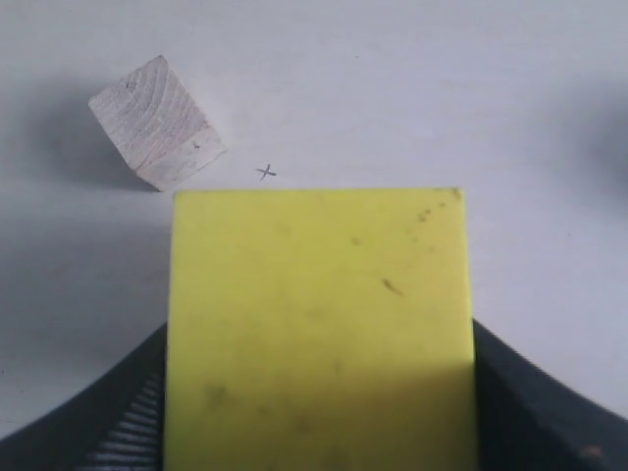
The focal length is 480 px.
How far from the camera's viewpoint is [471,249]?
0.239 m

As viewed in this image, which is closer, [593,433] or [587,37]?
[593,433]

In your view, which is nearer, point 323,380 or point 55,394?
point 323,380

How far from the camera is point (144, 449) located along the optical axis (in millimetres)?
66

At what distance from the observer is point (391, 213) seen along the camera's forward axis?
94mm

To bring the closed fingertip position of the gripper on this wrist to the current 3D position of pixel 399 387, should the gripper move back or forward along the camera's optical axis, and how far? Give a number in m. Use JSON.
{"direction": "back", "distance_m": 0.033}

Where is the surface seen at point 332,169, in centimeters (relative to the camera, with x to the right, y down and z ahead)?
(1.0, -2.3, 24.5)

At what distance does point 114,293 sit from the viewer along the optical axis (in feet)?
0.775

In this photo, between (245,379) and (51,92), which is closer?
(245,379)

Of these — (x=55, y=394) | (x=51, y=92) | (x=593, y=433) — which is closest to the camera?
(x=593, y=433)

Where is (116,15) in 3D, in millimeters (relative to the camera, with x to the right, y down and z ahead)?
(-104, -106, 259)

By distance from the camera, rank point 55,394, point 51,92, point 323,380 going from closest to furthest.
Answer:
point 323,380
point 55,394
point 51,92

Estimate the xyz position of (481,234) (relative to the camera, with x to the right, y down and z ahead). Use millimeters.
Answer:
(83, 9, 240)

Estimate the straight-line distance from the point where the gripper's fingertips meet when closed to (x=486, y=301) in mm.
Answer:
141

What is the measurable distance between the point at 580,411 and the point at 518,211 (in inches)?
7.30

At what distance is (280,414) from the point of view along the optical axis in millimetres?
86

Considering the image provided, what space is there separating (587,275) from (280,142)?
16.4cm

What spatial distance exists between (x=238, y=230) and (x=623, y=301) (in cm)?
21.9

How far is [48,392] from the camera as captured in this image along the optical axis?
0.230 meters

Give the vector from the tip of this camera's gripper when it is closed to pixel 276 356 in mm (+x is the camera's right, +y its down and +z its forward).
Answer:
(-8, -8, -32)

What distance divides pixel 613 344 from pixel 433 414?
20.1 centimetres

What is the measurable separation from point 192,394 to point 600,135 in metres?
0.242

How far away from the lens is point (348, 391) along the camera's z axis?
0.087 meters

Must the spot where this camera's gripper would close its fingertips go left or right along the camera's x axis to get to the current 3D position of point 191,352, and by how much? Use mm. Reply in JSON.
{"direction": "left", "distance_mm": 23}

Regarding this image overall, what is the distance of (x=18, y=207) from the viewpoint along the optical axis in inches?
9.58

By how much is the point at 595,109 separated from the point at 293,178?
0.517 ft

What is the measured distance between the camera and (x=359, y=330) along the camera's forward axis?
0.293 ft
